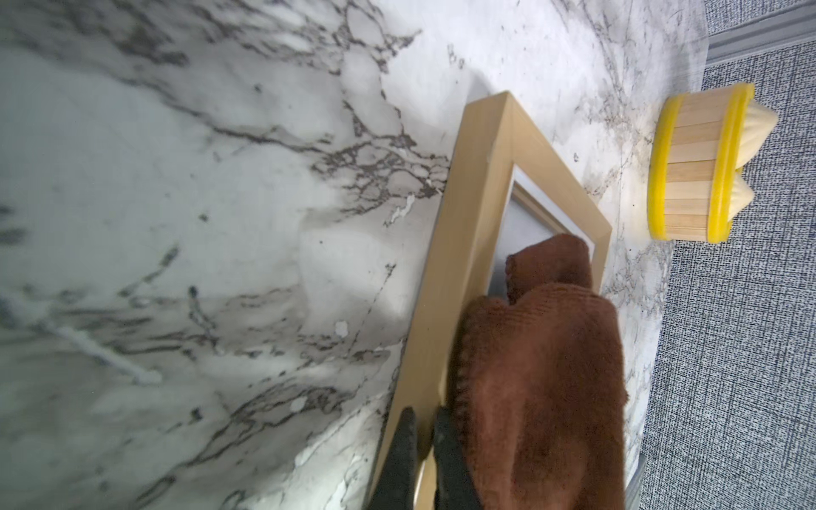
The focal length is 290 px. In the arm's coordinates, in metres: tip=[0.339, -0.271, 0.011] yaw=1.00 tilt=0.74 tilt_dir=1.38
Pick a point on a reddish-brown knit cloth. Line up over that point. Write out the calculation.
Reddish-brown knit cloth: at (539, 395)
Going straight down, the gripper lands at: (414, 419)
Error right in the picture ~ 0.034 m
Error up in the picture ~ 0.006 m
Picture right, in the arm's axes = (cos(yaw), sin(yaw)) = (cos(1.00), sin(1.00)) = (0.540, 0.841)
Picture up, in the arm's axes = (-sin(yaw), cos(yaw)) = (-0.841, 0.540)
Move = error right * picture right + error up * picture up = 0.034 * (0.540, 0.841) + 0.006 * (-0.841, 0.540) = (0.013, 0.032) m
Target = tip + move = (0.339, -0.271) + (0.013, 0.032) = (0.352, -0.239) m
Length of the move = sqrt(0.013**2 + 0.032**2) = 0.035 m
Lined up before moving (within 0.02 m)? 0.035 >= 0.02, so no
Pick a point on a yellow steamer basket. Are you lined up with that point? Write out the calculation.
Yellow steamer basket: at (698, 135)
Going straight down, the gripper lands at: (414, 419)
Error right in the picture ~ 0.388 m
Error up in the picture ~ 0.123 m
Picture right, in the arm's axes = (cos(yaw), sin(yaw)) = (cos(1.00), sin(1.00)) = (0.540, 0.841)
Picture up, in the arm's axes = (-sin(yaw), cos(yaw)) = (-0.841, 0.540)
Move = error right * picture right + error up * picture up = 0.388 * (0.540, 0.841) + 0.123 * (-0.841, 0.540) = (0.106, 0.393) m
Target = tip + move = (0.339, -0.271) + (0.106, 0.393) = (0.445, 0.122) m
Length of the move = sqrt(0.106**2 + 0.393**2) = 0.407 m
Lined up (within 0.02 m)? 0.407 >= 0.02, so no
